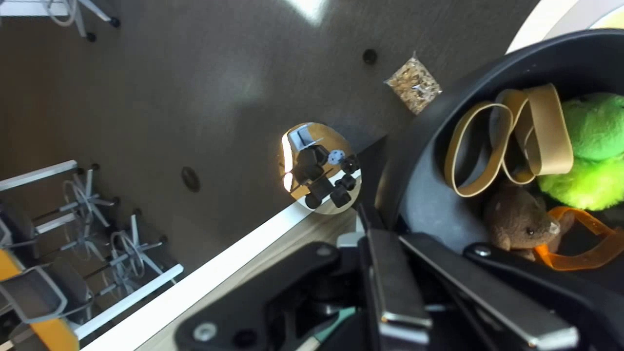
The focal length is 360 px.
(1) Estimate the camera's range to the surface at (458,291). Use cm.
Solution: 10 cm
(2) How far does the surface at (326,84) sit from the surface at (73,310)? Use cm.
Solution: 242 cm
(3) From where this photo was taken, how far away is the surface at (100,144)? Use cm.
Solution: 315 cm
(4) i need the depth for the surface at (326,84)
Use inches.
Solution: 70 in
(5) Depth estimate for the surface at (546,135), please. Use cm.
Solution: 17 cm
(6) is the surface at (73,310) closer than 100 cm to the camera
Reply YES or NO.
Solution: NO
